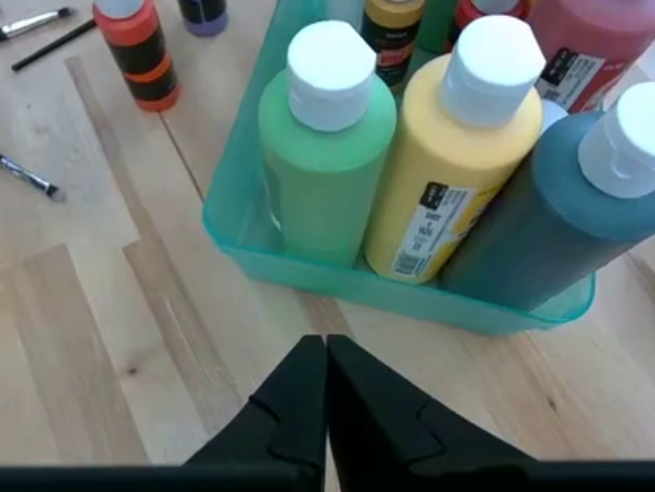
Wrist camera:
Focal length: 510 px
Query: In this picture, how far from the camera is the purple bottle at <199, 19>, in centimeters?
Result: around 35.3 centimeters
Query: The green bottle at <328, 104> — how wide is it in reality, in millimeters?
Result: around 45 millimeters
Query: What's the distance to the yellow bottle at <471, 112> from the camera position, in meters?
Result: around 0.164 meters
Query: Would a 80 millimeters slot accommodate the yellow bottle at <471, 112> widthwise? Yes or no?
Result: yes
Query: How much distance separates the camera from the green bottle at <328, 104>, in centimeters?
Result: around 15.7 centimeters
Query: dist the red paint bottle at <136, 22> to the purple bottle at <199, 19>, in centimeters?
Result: around 9.3 centimeters
